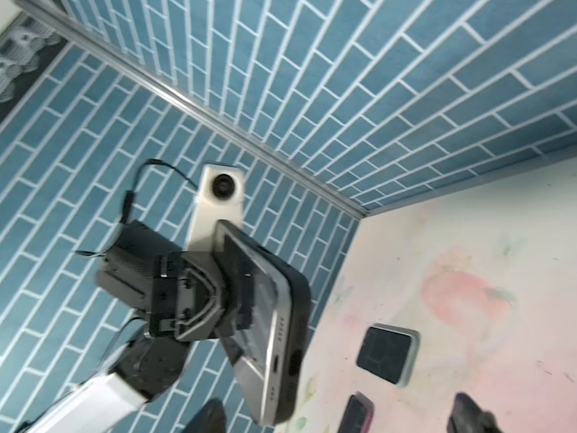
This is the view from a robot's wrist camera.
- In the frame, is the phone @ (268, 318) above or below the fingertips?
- The phone @ (268, 318) appears above the fingertips in the frame.
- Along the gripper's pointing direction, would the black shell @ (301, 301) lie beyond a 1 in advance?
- yes
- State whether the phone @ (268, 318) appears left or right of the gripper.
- Easy: left.
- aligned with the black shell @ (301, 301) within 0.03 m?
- yes
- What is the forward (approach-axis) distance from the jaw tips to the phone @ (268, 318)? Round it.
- Close to 6 cm.
